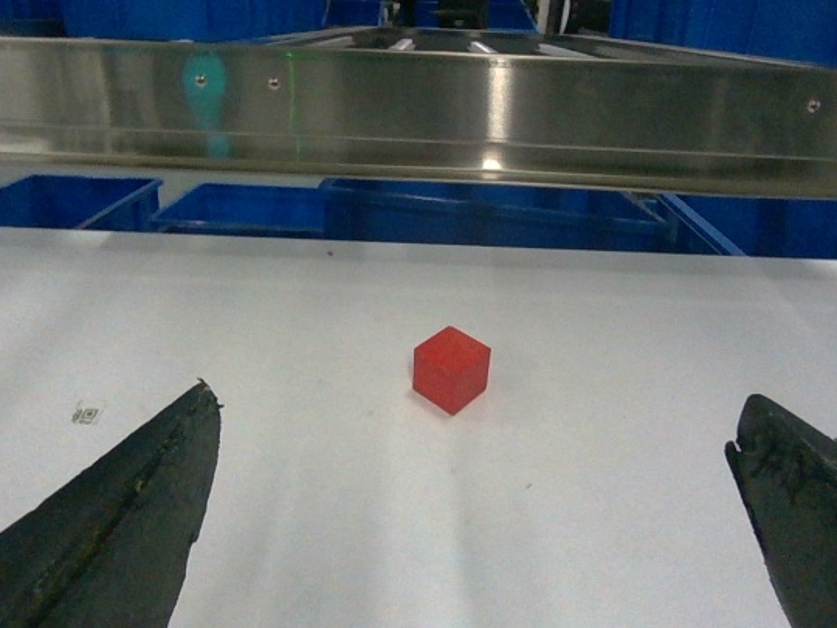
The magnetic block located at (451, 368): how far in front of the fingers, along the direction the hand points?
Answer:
0.223 metres.
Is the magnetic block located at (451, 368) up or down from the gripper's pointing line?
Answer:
Down.
